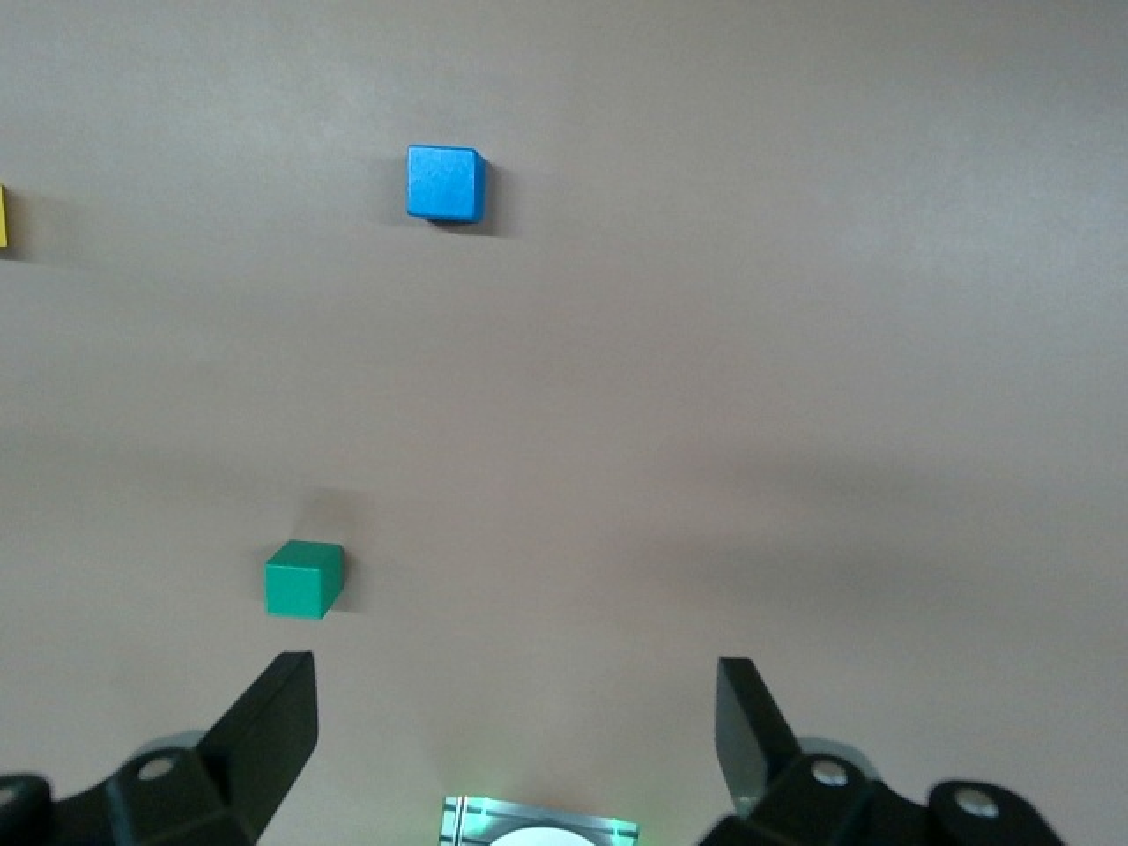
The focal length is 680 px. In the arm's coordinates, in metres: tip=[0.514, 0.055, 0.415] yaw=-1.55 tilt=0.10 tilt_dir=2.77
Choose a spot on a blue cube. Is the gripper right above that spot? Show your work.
Blue cube: at (443, 184)
Going straight down, the gripper lands at: (570, 390)
Error right in the image ≈ -0.089 m
Error up in the image ≈ 0.161 m
Image right, in the arm's axes = (cos(yaw), sin(yaw)) = (cos(-1.55), sin(-1.55)) = (0.021, -1.000)
Image up, in the arm's axes = (-sin(yaw), cos(yaw)) = (1.000, 0.021)
Move = error right * image right + error up * image up = -0.089 * (0.021, -1.000) + 0.161 * (1.000, 0.021) = (0.159, 0.092) m
Target = tip + move = (0.514, 0.055) + (0.159, 0.092) = (0.673, 0.147) m
Distance to move = sqrt(0.159^2 + 0.092^2) = 0.184 m
Lined up (within 0.02 m)? 0.184 >= 0.02, so no
